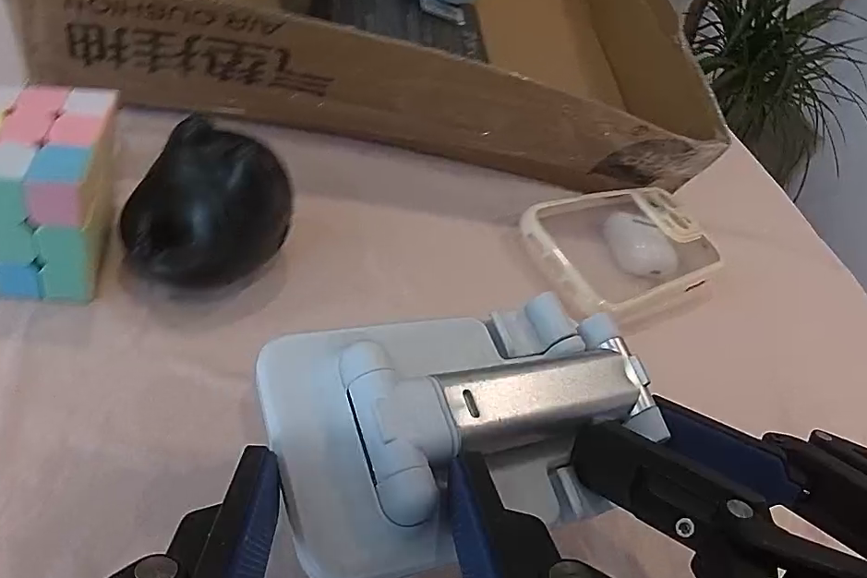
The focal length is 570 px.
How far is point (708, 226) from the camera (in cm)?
38.3
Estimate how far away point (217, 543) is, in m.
0.09
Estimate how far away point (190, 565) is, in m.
0.08
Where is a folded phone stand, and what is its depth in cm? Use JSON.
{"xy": [430, 441], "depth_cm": 12.8}
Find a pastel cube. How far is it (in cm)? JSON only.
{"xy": [24, 197], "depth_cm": 14.1}
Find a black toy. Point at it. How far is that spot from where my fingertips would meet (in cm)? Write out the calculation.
Where the fingertips would meet: pixel (356, 466), depth ≈ 13.1 cm
Black toy: pixel (209, 220), depth ≈ 17.3 cm
Forward = object depth − fingertip depth = 17.3 − 13.1 = 4.2 cm
Right of the fingertips ≈ -4.6 cm
Down from the fingertips ≈ -6.6 cm
Distance = √(forward² + right² + down²) = √(4.2² + (-4.6)² + (-6.6)²) = 9.1 cm
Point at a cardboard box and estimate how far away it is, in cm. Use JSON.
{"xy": [356, 90], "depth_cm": 24.2}
